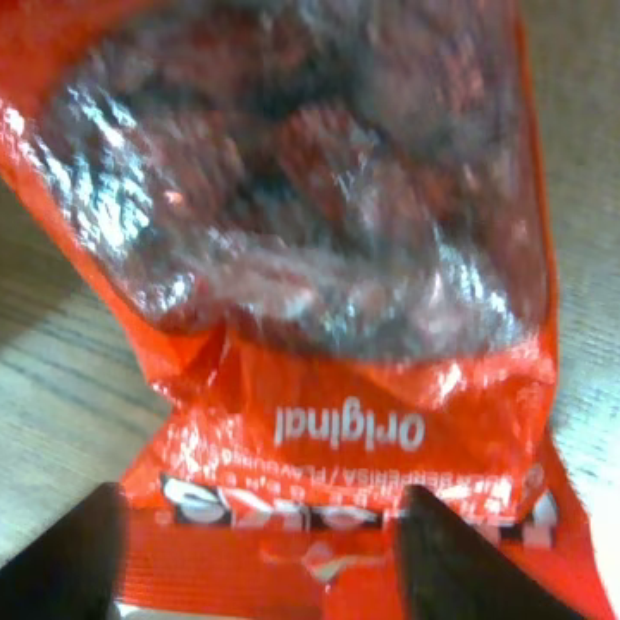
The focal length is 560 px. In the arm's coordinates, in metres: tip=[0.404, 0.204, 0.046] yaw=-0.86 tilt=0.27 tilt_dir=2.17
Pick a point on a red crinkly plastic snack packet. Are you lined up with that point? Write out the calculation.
Red crinkly plastic snack packet: pixel (266, 154)
Going straight down, the gripper lands at: (269, 481)
Offset right in the image ≈ -0.006 m
Offset up in the image ≈ 0.056 m
Image right, in the arm's axes = (cos(yaw), sin(yaw)) = (cos(-0.86), sin(-0.86)) = (0.652, -0.758)
Image up, in the arm's axes = (-sin(yaw), cos(yaw)) = (0.758, 0.652)
Move = offset right * image right + offset up * image up = -0.006 * (0.652, -0.758) + 0.056 * (0.758, 0.652) = (0.039, 0.041) m
Goal = tip + move = (0.404, 0.204) + (0.039, 0.041) = (0.443, 0.245) m
Distance to move = sqrt(0.039^2 + 0.041^2) = 0.057 m
Lined up (within 0.02 m)? 0.057 >= 0.02, so no
